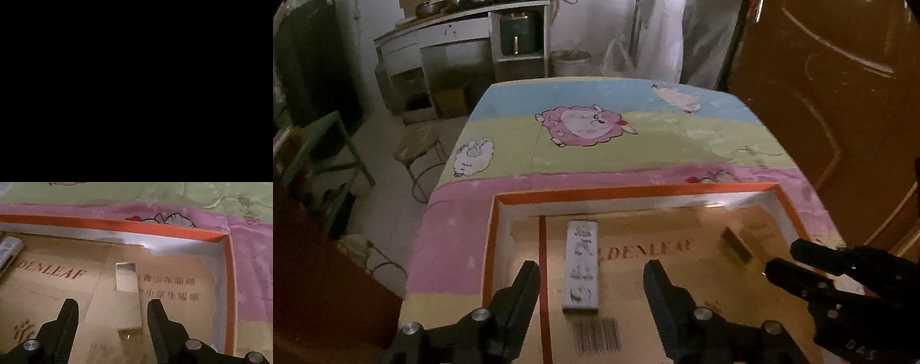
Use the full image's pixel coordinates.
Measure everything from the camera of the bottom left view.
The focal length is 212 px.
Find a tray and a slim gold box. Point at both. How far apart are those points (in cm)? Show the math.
Tray: at (105, 222), depth ≈ 19.7 cm
Slim gold box: at (127, 300), depth ≈ 15.6 cm
Gap across the image ≈ 6.5 cm
Depth gap = 19.7 − 15.6 = 4.1 cm
Distance = √(gap across the image² + depth gap²) = √(6.5² + 4.1²) = 7.7 cm
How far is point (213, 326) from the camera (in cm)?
14.5
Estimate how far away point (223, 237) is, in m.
0.168
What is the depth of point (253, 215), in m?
0.221
